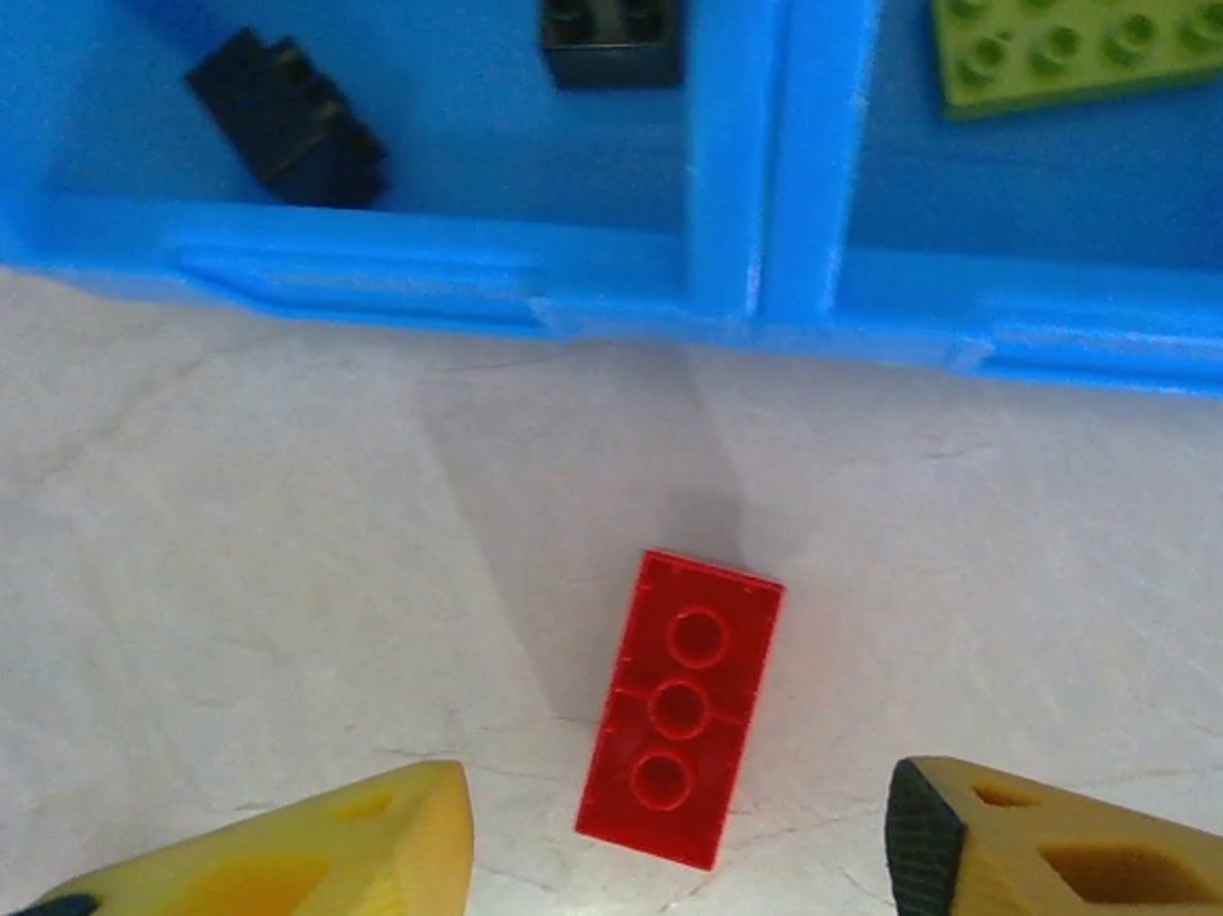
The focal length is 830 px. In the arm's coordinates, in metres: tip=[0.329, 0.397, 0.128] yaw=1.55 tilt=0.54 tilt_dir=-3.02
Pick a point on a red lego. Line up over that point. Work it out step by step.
Red lego: at (703, 620)
Where the gripper would land: (713, 683)
Error right in the picture ≈ -0.001 m
Error up in the picture ≈ 0.013 m
Picture right, in the arm's axes = (cos(yaw), sin(yaw)) = (cos(1.55), sin(1.55)) = (0.021, 1.000)
Picture up, in the arm's axes = (-sin(yaw), cos(yaw)) = (-1.000, 0.021)
Move = error right × picture right + error up × picture up = -0.001 × (0.021, 1.000) + 0.013 × (-1.000, 0.021) = (-0.013, -0.001) m
Target = tip + move = (0.329, 0.397) + (-0.013, -0.001) = (0.316, 0.396) m
Length of the move = √((-0.013)² + (-0.001)²) = 0.013 m
Lined up already (within 0.02 m)? 0.013 < 0.02, so yes
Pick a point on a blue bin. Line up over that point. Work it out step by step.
Blue bin: at (100, 149)
Where the gripper would land: (713, 683)
Error right in the picture ≈ -0.125 m
Error up in the picture ≈ 0.113 m
Picture right, in the arm's axes = (cos(yaw), sin(yaw)) = (cos(1.55), sin(1.55)) = (0.021, 1.000)
Picture up, in the arm's axes = (-sin(yaw), cos(yaw)) = (-1.000, 0.021)
Move = error right × picture right + error up × picture up = -0.125 × (0.021, 1.000) + 0.113 × (-1.000, 0.021) = (-0.116, -0.123) m
Target = tip + move = (0.329, 0.397) + (-0.116, -0.123) = (0.213, 0.274) m
Length of the move = √((-0.116)² + (-0.123)²) = 0.169 m
Lined up already (within 0.02 m)? 0.169 ≥ 0.02, so no
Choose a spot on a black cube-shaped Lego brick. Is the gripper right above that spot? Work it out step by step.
Black cube-shaped Lego brick: at (284, 117)
Where the gripper would land: (713, 683)
Error right in the picture ≈ -0.090 m
Error up in the picture ≈ 0.122 m
Picture right, in the arm's axes = (cos(yaw), sin(yaw)) = (cos(1.55), sin(1.55)) = (0.021, 1.000)
Picture up, in the arm's axes = (-sin(yaw), cos(yaw)) = (-1.000, 0.021)
Move = error right × picture right + error up × picture up = -0.090 × (0.021, 1.000) + 0.122 × (-1.000, 0.021) = (-0.124, -0.087) m
Target = tip + move = (0.329, 0.397) + (-0.124, -0.087) = (0.205, 0.310) m
Length of the move = √((-0.124)² + (-0.087)²) = 0.151 m
Lined up (within 0.02 m)? 0.151 ≥ 0.02, so no
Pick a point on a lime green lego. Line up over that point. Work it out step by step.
Lime green lego: at (1023, 45)
Where the gripper would land: (713, 683)
Error right in the picture ≈ 0.072 m
Error up in the picture ≈ 0.141 m
Picture right, in the arm's axes = (cos(yaw), sin(yaw)) = (cos(1.55), sin(1.55)) = (0.021, 1.000)
Picture up, in the arm's axes = (-sin(yaw), cos(yaw)) = (-1.000, 0.021)
Move = error right × picture right + error up × picture up = 0.072 × (0.021, 1.000) + 0.141 × (-1.000, 0.021) = (-0.139, 0.075) m
Target = tip + move = (0.329, 0.397) + (-0.139, 0.075) = (0.190, 0.472) m
Length of the move = √((-0.139)² + 0.075²) = 0.158 m
Lined up already (within 0.02 m)? 0.158 ≥ 0.02, so no
